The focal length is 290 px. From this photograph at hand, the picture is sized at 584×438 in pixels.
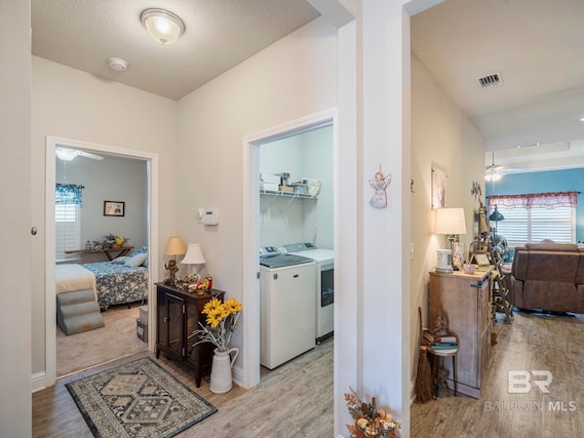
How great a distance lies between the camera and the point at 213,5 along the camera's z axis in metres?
1.87

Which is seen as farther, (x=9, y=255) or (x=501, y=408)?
(x=501, y=408)

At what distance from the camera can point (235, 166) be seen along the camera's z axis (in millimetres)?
2552

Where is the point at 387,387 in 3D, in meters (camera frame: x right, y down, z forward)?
(0.52, 0.92, 1.61)

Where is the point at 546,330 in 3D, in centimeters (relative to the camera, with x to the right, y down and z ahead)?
(324, 143, 381)

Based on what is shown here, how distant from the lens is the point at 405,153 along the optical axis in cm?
159

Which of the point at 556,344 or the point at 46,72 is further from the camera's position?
the point at 556,344

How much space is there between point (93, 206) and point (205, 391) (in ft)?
17.2

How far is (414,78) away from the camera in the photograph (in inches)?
92.5

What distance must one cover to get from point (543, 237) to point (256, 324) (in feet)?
26.4

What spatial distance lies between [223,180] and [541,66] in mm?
2964

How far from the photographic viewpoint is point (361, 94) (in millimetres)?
1703

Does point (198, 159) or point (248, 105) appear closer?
point (248, 105)

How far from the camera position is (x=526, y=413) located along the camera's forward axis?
7.09 feet

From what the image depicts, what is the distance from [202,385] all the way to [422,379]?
1.78 m

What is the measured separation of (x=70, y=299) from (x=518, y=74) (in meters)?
5.62

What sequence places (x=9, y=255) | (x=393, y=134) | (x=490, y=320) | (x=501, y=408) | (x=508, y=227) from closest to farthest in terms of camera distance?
(x=9, y=255) → (x=393, y=134) → (x=501, y=408) → (x=490, y=320) → (x=508, y=227)

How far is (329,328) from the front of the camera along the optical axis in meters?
3.42

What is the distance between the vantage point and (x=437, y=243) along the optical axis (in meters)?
2.93

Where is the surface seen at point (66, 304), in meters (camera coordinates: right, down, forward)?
(-2.95, 1.11, 3.67)

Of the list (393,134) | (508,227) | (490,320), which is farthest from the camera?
(508,227)

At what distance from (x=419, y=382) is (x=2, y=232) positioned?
274 cm

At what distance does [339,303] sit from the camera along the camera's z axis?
68.9 inches
